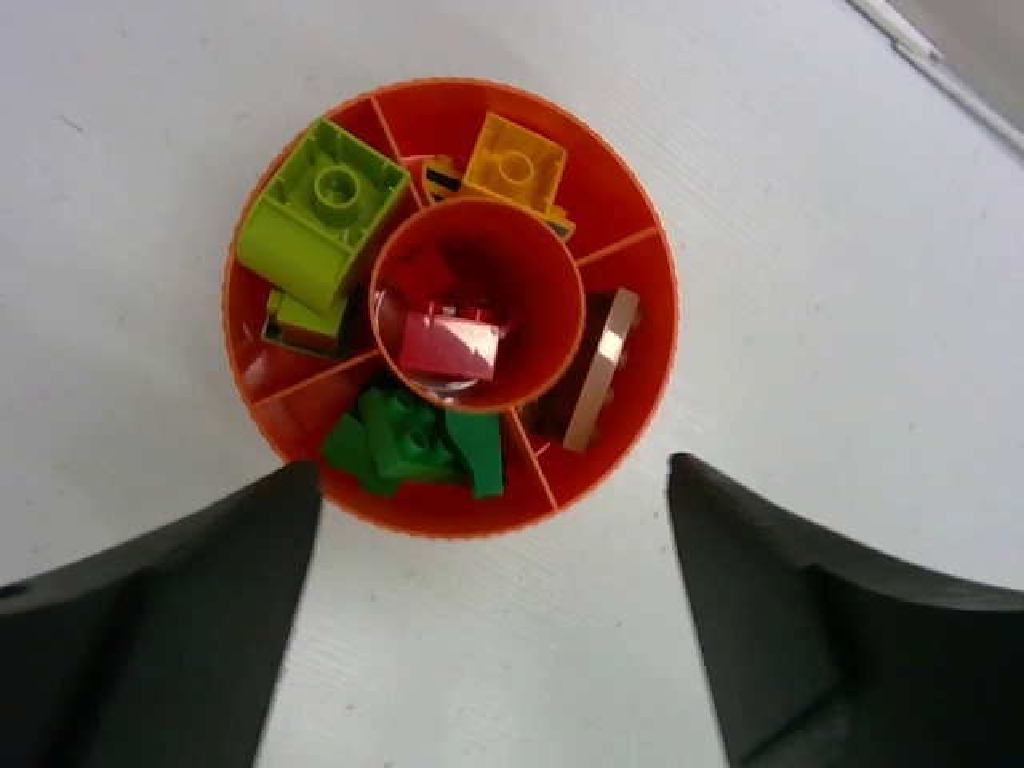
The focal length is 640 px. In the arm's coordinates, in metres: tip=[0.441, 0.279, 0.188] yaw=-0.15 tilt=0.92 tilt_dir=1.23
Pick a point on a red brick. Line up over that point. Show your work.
Red brick: at (450, 340)
Spot straight below the gripper: (451, 450)
Gap right in the picture ≈ -0.002 m
Gap up in the picture ≈ 0.036 m
Picture right, in the arm's axes = (cos(yaw), sin(yaw)) = (cos(-0.15), sin(-0.15)) = (0.989, -0.149)
Picture up, in the arm's axes = (-sin(yaw), cos(yaw)) = (0.149, 0.989)
Move = gap right × picture right + gap up × picture up = -0.002 × (0.989, -0.149) + 0.036 × (0.149, 0.989) = (0.003, 0.036) m
Goal = tip + move = (0.441, 0.279) + (0.003, 0.036) = (0.444, 0.315) m
Length of the move = √(0.003² + 0.036²) = 0.036 m
Already lined up (within 0.02 m)? 0.036 ≥ 0.02, so no
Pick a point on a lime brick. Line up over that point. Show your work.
Lime brick: at (322, 199)
Spot straight below the gripper: (451, 450)
Gap right in the picture ≈ -0.041 m
Gap up in the picture ≈ 0.075 m
Picture right, in the arm's axes = (cos(yaw), sin(yaw)) = (cos(-0.15), sin(-0.15)) = (0.989, -0.149)
Picture up, in the arm's axes = (-sin(yaw), cos(yaw)) = (0.149, 0.989)
Move = gap right × picture right + gap up × picture up = -0.041 × (0.989, -0.149) + 0.075 × (0.149, 0.989) = (-0.029, 0.080) m
Goal = tip + move = (0.441, 0.279) + (-0.029, 0.080) = (0.412, 0.359) m
Length of the move = √((-0.029)² + 0.080²) = 0.085 m
Already lined up (within 0.02 m)? 0.085 ≥ 0.02, so no
